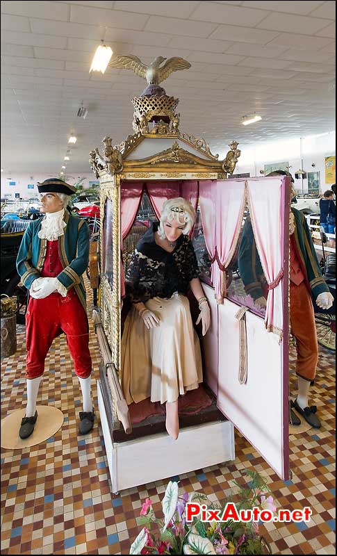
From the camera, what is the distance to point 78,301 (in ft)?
6.39

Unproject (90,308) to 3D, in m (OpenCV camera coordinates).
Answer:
(-0.87, 0.34, 3.85)

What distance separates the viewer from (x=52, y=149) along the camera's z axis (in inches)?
252

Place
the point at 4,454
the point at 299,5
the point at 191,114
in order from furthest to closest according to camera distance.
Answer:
the point at 191,114
the point at 4,454
the point at 299,5

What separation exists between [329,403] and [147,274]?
4.49ft

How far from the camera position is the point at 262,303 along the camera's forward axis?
121 cm

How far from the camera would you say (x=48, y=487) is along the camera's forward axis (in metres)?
1.56

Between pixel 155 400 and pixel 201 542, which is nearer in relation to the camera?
pixel 201 542

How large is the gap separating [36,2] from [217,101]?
156 inches

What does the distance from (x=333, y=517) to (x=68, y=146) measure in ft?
22.7

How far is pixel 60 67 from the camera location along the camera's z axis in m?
2.06

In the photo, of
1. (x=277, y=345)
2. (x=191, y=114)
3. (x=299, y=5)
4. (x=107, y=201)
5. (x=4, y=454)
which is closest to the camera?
(x=299, y=5)

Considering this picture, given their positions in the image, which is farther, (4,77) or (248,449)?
(248,449)

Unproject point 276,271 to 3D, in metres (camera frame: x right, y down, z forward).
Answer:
(0.33, -0.02, 1.06)

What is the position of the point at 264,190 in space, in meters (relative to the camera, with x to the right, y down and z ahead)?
(0.31, -0.28, 1.13)

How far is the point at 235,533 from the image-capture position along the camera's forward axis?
0.88 metres

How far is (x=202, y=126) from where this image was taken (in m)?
4.98

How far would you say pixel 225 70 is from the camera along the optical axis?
2.11m

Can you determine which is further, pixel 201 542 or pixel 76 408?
pixel 76 408

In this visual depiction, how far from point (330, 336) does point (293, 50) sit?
7.83ft

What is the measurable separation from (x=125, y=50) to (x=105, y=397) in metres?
1.64

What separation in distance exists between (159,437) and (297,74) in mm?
1834

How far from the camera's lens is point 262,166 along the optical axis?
547 centimetres
